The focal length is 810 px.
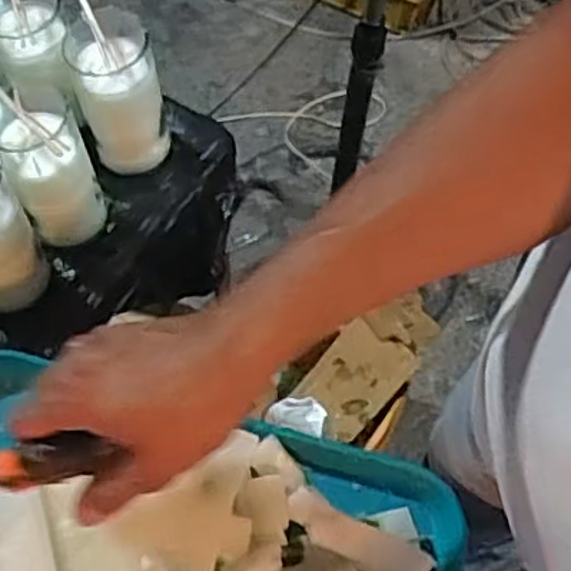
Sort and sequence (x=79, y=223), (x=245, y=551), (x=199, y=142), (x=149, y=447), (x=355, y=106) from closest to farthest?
(x=149, y=447)
(x=245, y=551)
(x=79, y=223)
(x=199, y=142)
(x=355, y=106)

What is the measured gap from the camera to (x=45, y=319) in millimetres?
651

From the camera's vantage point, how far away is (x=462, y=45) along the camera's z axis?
5.955 ft

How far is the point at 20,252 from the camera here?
1.992 feet

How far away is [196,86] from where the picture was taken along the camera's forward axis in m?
1.789

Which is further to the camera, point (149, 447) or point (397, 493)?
point (397, 493)

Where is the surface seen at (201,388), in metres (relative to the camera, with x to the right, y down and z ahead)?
(-0.042, 0.050, 0.394)

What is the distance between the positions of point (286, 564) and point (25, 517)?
0.161 m

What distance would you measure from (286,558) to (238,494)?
4.8 cm

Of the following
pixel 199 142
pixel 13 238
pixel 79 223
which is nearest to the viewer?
pixel 13 238

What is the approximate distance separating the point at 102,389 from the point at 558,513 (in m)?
0.227

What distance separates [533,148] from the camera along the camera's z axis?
0.401 metres

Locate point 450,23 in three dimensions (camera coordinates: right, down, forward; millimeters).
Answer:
(366, -588, 1827)

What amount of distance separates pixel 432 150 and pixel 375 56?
0.757 metres

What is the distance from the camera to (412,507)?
545 millimetres

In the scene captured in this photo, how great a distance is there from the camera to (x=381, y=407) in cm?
130.5

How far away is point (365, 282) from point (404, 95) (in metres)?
1.425

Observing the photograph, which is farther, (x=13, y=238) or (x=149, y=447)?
(x=13, y=238)

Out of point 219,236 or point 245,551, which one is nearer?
point 245,551

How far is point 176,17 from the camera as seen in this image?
1908mm

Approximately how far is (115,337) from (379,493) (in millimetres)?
225

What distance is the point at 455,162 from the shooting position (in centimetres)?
40.3

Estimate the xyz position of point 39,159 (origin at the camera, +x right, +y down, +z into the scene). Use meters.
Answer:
(-0.184, -0.094, 0.588)
